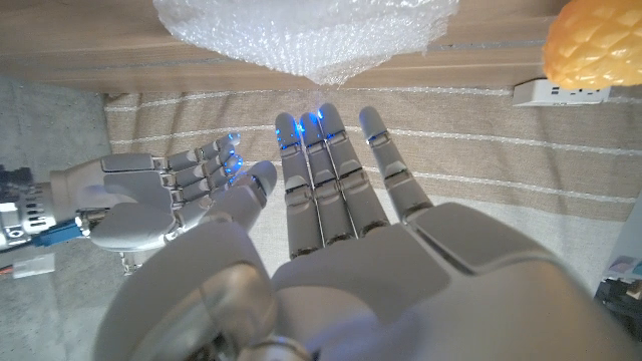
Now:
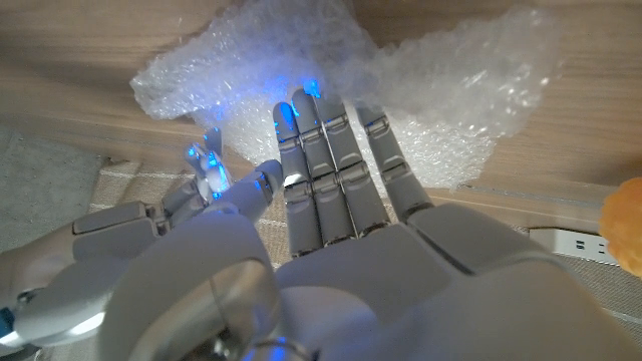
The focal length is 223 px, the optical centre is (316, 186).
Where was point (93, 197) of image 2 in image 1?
[110, 135]
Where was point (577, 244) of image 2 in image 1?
[552, 90]
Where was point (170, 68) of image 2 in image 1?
out of view
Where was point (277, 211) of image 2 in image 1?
hidden
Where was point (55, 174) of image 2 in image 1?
[68, 119]
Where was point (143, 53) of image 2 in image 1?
out of view
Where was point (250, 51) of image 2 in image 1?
out of view
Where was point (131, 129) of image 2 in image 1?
[133, 50]
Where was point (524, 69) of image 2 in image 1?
out of view
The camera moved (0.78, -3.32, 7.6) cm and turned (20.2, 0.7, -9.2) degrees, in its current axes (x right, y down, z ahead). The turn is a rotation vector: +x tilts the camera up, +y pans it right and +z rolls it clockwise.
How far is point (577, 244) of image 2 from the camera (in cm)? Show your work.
Same point in image 1: (552, 90)
Lens distortion: small, but non-square pixels can throw off triangulation
Estimated depth: about 43.6 cm
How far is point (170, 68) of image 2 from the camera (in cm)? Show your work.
Same point in image 1: out of view, so can't triangulate
Estimated depth: about 15.0 cm
